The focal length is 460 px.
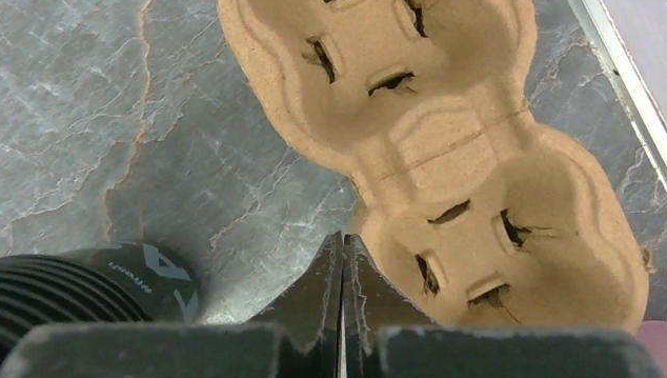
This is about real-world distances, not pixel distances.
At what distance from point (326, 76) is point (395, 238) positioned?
0.077 m

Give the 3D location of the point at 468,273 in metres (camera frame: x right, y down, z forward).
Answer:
(0.066, 0.041, 0.219)

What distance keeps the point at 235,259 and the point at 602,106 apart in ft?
0.708

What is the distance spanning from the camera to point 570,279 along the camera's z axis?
196 mm

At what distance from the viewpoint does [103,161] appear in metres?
0.241

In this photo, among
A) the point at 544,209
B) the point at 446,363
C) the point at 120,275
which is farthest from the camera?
the point at 544,209

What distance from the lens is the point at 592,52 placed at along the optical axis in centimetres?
23.9

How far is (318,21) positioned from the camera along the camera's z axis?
0.651 feet

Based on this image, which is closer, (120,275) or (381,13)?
(120,275)

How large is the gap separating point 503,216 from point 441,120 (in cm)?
7.1

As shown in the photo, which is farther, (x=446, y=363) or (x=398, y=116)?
(x=398, y=116)

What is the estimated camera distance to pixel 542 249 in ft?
0.664

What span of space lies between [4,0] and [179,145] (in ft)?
0.366

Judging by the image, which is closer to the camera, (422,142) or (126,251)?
(422,142)

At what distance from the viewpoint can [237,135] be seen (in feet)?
0.790

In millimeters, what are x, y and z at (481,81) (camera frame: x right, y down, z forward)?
(57, -41, 172)

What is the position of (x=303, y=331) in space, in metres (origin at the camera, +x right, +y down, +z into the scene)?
(-0.005, 0.023, 0.073)

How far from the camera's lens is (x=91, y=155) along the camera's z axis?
0.241 m

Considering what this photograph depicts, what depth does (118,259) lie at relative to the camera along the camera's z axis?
0.180 metres

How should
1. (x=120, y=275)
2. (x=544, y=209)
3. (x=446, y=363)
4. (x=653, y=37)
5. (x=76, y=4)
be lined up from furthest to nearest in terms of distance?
(x=653, y=37), (x=76, y=4), (x=544, y=209), (x=120, y=275), (x=446, y=363)

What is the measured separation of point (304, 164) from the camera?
0.243 m

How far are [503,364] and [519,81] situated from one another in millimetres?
156

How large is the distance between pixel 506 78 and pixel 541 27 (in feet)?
0.313
